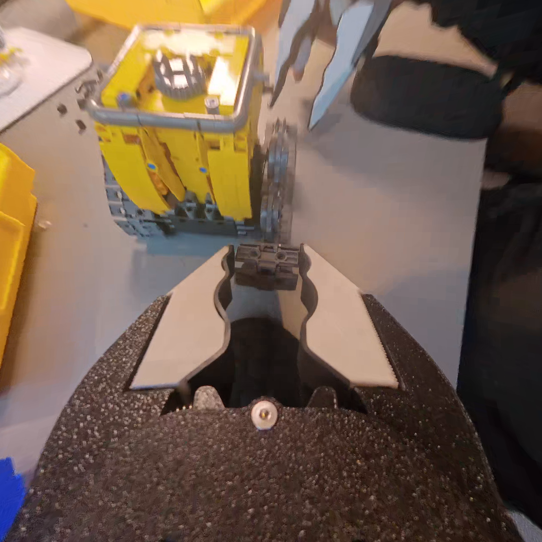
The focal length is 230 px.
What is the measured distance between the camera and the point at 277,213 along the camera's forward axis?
0.17 meters

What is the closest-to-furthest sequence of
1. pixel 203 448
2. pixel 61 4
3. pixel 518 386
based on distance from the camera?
pixel 203 448 → pixel 518 386 → pixel 61 4

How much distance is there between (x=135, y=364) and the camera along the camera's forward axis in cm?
6.7

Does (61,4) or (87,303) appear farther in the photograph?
(61,4)

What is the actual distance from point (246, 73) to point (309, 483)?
179 millimetres

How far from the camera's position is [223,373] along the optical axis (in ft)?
0.24

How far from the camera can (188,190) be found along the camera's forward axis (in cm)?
16.9

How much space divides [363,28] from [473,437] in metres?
0.31

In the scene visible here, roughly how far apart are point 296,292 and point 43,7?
0.63m

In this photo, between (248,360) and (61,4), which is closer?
(248,360)

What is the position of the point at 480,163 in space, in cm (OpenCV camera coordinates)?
(24.6, -12.6, 26.7)

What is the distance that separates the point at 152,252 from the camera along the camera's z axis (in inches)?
8.61

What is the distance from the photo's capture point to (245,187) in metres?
0.15

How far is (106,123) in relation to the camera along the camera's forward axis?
0.401ft

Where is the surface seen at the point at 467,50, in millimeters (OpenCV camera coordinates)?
(303, -340, 350)

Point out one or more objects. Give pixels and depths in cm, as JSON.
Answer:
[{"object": "brick-built yellow vehicle", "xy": [179, 137], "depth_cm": 13.0}, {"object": "yellow bin", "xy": [11, 258], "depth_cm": 18.1}, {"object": "grey tabletop", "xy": [381, 223], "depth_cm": 23.6}, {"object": "white board", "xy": [35, 73], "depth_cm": 30.7}]

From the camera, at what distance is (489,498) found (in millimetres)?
44

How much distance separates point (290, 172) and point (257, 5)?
367mm
